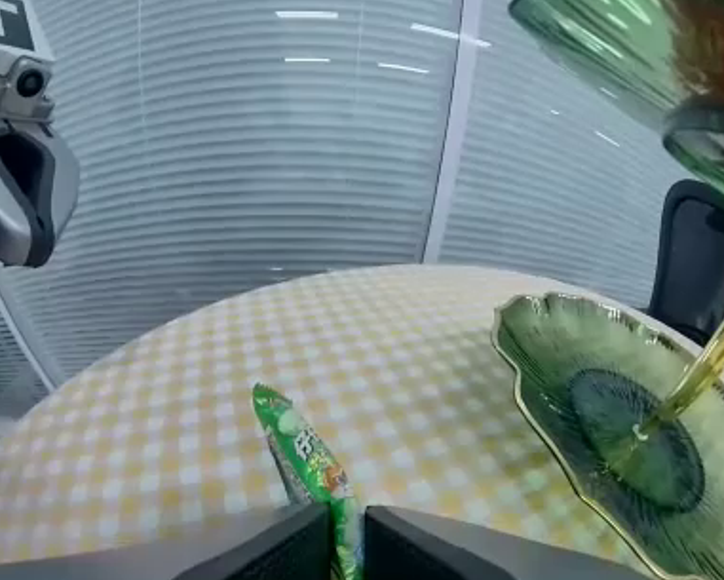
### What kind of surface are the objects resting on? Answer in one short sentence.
They are resting on a table with a yellow-and-white checkered covering.

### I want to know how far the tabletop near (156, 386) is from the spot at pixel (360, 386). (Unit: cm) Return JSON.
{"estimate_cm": 13.8}

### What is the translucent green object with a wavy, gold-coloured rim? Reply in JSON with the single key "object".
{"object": "dish"}

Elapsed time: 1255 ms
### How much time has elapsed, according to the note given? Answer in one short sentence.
The elapsed time is 1255 ms.

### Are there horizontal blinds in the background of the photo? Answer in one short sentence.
Yes, there are horizontal blinds in the background.

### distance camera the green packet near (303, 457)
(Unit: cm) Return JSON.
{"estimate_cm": 10.7}

